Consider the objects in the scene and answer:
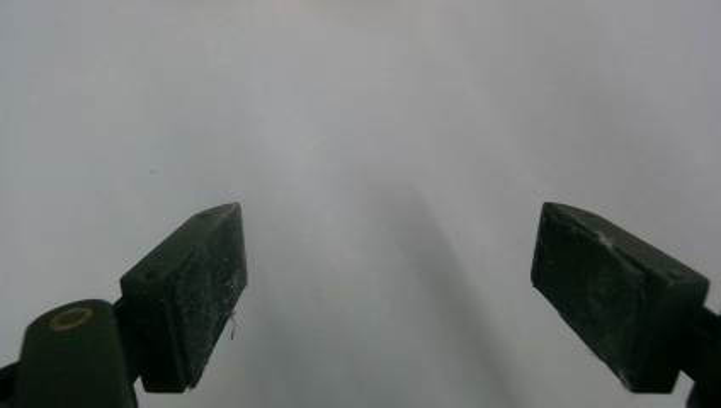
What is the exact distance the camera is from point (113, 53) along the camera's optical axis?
6.74 inches

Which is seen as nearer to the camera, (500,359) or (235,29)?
(500,359)

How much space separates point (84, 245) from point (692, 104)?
266 millimetres

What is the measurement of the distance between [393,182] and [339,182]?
2.3 centimetres

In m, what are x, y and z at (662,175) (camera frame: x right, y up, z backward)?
(0.124, 0.011, -0.150)

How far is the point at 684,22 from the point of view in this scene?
0.525ft

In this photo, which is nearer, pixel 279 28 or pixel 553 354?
pixel 553 354

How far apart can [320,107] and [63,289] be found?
134 mm

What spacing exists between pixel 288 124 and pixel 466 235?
8.9cm

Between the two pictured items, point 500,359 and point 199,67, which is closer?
point 500,359

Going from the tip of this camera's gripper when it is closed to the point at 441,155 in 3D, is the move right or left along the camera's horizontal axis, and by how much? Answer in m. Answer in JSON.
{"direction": "right", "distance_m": 0.026}

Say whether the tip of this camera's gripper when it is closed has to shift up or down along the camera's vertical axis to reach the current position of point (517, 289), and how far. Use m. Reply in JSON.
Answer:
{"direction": "down", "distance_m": 0.028}

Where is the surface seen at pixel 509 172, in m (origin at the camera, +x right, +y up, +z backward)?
(0.062, 0.013, -0.154)

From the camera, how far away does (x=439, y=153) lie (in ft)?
0.513

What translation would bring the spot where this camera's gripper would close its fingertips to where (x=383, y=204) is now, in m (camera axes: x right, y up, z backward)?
(0.001, 0.006, -0.042)

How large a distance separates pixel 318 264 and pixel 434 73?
96 mm

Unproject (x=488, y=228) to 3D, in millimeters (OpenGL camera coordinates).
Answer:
(53, -10, -151)

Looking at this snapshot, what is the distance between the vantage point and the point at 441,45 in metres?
0.163

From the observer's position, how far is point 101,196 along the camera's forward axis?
0.529ft

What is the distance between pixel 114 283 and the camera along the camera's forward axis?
155 mm

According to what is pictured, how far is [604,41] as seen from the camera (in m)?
0.160

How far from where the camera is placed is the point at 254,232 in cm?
15.5

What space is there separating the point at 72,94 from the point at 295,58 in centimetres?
10.4

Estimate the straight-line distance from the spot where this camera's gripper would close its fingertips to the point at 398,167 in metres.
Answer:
0.050

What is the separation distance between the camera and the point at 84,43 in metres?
0.172
